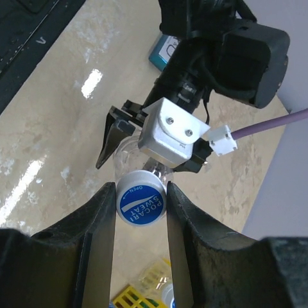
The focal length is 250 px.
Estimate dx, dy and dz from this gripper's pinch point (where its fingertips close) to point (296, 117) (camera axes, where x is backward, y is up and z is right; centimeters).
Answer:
(-6.8, 5.1, 12.8)

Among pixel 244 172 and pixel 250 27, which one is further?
pixel 244 172

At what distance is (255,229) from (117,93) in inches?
22.38

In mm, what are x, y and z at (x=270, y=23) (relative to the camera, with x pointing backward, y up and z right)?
(-657, 335, 298)

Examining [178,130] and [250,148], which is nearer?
[178,130]

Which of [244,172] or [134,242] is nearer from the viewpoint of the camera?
[134,242]

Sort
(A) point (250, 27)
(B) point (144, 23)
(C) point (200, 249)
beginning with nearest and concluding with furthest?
(C) point (200, 249) < (A) point (250, 27) < (B) point (144, 23)

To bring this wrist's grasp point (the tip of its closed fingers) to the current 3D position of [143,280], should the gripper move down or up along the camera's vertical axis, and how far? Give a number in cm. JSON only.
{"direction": "down", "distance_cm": 25.1}

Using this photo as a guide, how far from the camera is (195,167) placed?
11.09 inches

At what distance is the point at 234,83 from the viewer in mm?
251

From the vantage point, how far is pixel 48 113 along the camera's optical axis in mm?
434

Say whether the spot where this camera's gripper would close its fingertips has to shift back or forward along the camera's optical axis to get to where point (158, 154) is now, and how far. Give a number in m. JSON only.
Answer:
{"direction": "forward", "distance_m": 0.067}

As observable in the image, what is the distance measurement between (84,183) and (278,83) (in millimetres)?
363

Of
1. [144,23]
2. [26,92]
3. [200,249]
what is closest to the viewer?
[200,249]

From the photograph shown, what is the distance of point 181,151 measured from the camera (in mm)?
208

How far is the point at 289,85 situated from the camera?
2.673 ft

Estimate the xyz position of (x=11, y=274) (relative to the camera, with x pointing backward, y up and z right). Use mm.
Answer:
(-32, -16, -19)

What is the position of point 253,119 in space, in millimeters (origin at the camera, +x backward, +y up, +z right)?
(-767, 103, 296)

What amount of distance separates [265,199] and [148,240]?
1.386ft

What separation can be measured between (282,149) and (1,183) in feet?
2.647

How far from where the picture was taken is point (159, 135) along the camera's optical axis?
0.202 m

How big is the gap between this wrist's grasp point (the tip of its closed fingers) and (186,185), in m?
0.492

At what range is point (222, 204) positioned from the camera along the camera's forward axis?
2.339 ft

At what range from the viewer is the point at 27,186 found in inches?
16.54

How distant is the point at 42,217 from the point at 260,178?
25.63 inches

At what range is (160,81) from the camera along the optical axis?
0.941 feet

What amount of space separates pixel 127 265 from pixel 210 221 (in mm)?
43
